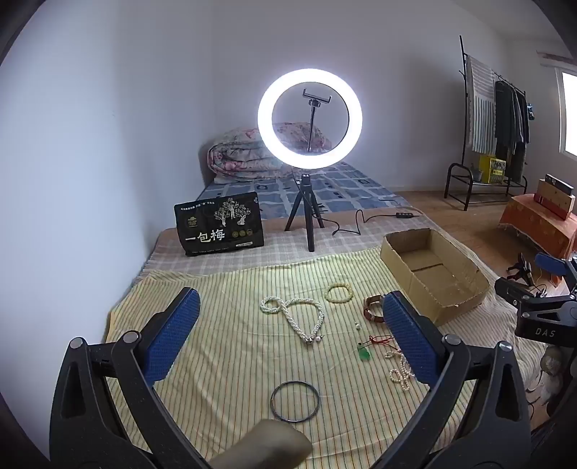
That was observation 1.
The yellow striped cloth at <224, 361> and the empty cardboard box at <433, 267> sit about 50.7 centimeters from each other.
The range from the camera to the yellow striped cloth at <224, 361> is 30.4 centimeters.
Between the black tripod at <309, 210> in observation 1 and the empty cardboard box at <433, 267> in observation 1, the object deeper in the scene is the black tripod.
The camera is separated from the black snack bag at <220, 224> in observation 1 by 58.2 centimeters.
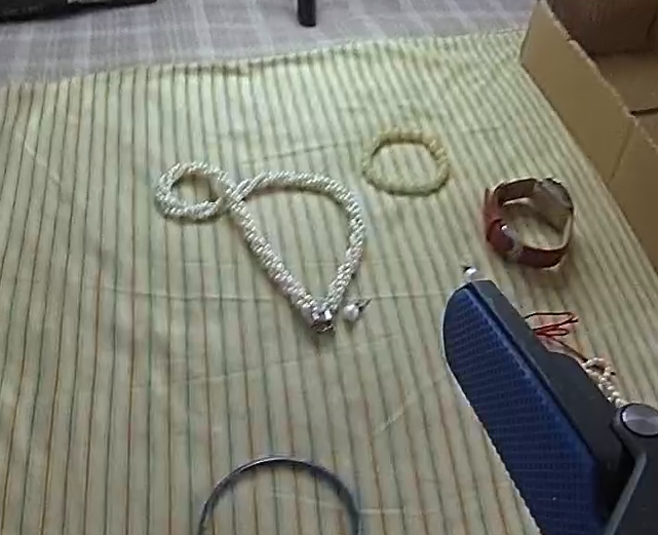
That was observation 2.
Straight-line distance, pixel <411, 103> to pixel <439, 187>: 8.2 centimeters.
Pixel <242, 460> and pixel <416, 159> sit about 22.7 centimeters from each other.
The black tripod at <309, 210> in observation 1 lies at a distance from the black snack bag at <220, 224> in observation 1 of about 24.3 centimeters.
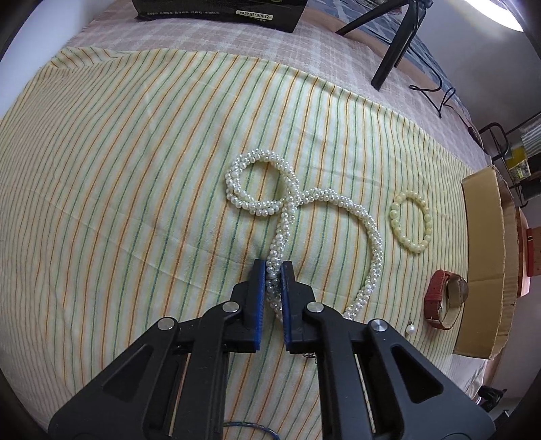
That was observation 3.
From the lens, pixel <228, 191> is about 12.2 centimeters away.
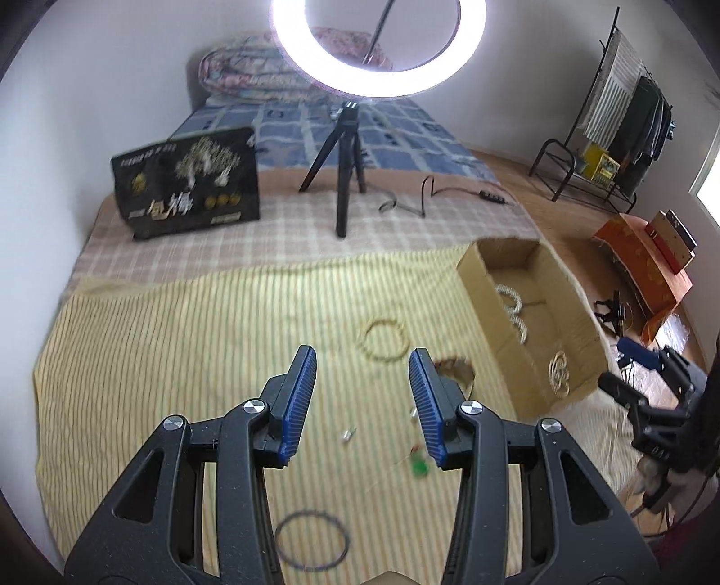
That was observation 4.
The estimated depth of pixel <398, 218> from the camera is 47.0 centimeters.
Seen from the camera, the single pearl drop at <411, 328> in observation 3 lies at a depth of 12.7 centimeters.
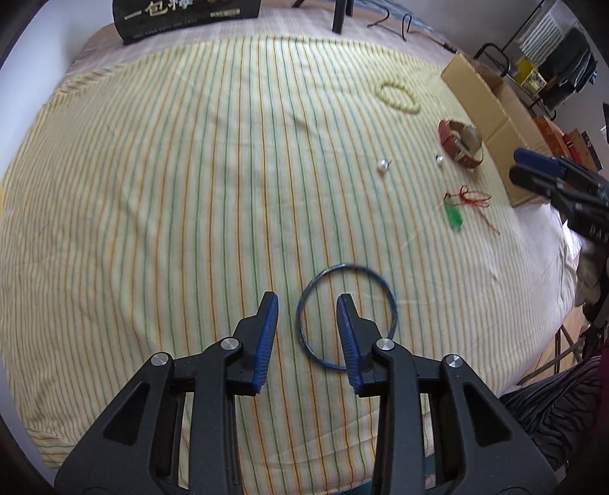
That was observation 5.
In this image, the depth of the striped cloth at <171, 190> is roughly 14.0 centimeters.
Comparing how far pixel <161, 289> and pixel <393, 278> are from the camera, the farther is pixel <393, 278>.
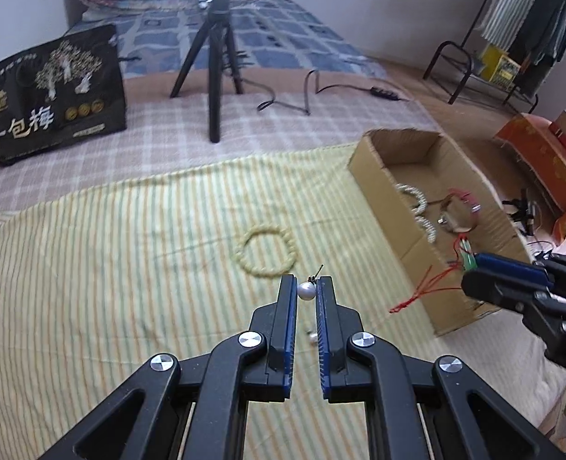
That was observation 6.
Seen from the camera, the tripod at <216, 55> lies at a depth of 30.6 centimeters.
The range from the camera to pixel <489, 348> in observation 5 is 15.5 centimeters.
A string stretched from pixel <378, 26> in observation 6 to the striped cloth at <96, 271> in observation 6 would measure 202.1 centimeters.
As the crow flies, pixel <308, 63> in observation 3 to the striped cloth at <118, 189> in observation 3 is 21.1 centimeters.
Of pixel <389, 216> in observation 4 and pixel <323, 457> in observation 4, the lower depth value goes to pixel <323, 457> in observation 4.
